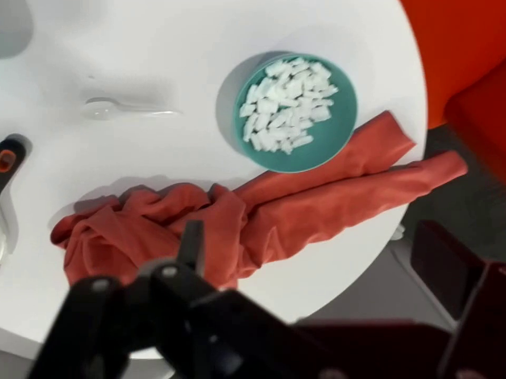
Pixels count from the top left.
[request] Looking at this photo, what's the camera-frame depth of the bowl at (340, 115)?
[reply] 564 mm
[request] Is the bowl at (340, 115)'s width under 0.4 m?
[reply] yep
